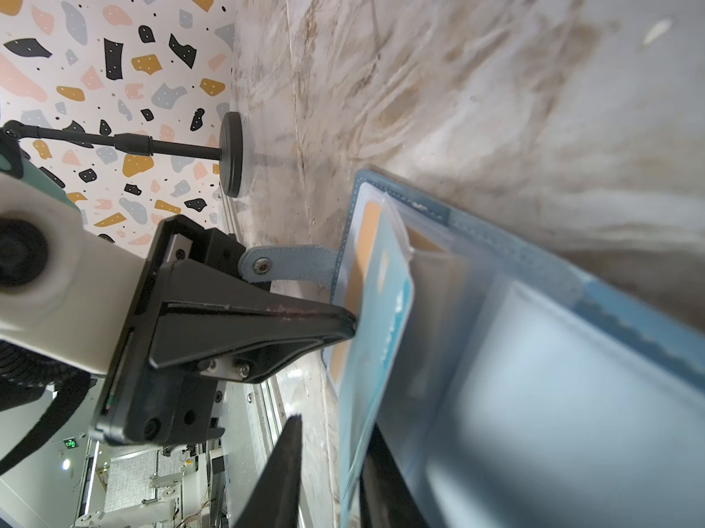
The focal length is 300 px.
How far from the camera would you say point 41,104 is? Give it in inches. about 17 in
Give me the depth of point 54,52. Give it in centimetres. about 40 cm
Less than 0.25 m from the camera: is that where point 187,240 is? yes
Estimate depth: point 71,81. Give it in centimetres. about 43 cm
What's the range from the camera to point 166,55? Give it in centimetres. about 46 cm
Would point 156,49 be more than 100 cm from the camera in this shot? no
